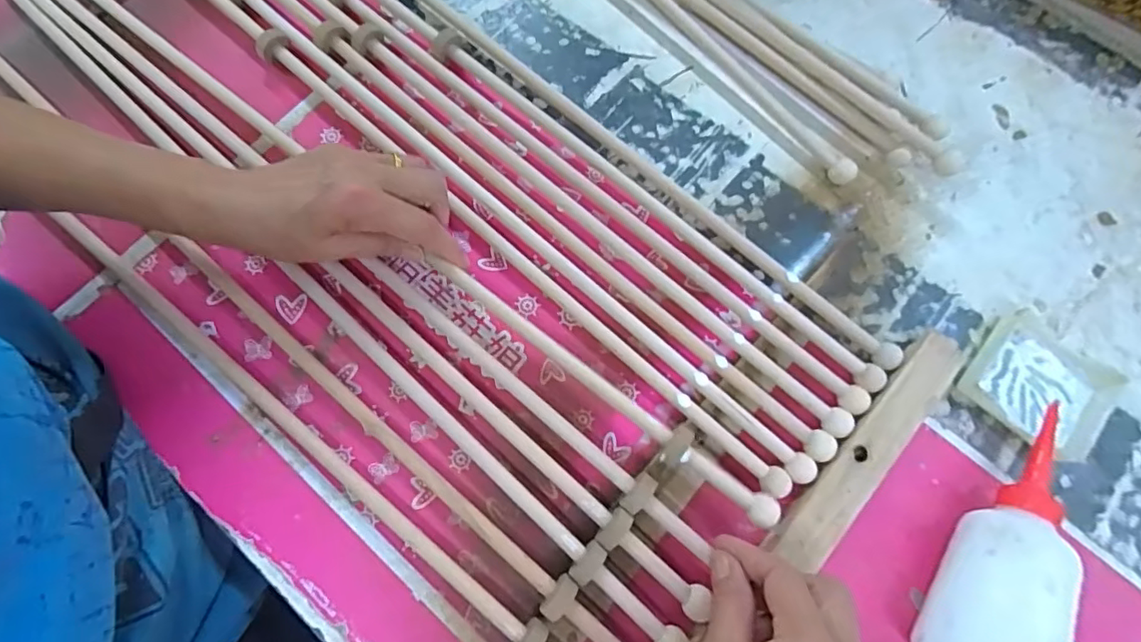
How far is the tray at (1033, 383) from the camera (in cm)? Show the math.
Edges: (979, 344), (1103, 428)
Actual size: about 10.0 cm
Apparent size = sqrt((1103 - 979)^2 + (428 - 344)^2) = 150 px
Focal length: about 560 px
Distance from the camera = focal length * actual size / apparent size = 560 * 10.0 / 150 = 37.3 cm
